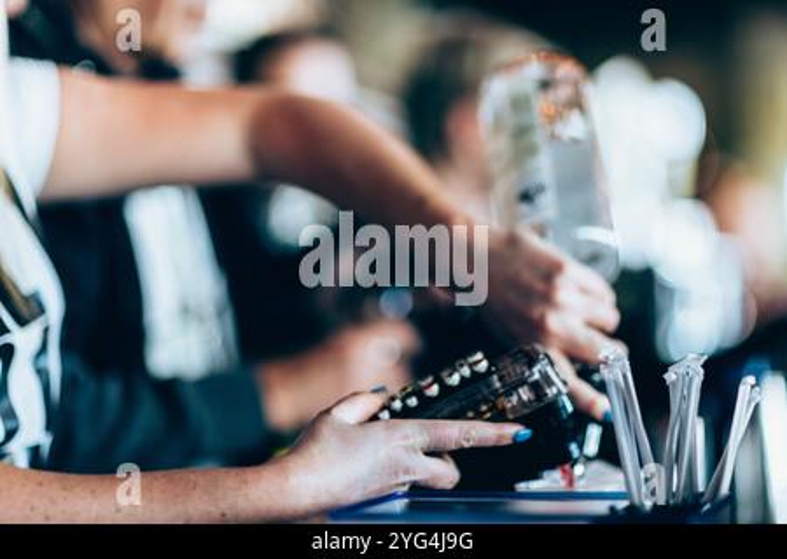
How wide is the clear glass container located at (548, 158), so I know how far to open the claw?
0.09 metres
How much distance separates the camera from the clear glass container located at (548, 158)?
1.40 metres
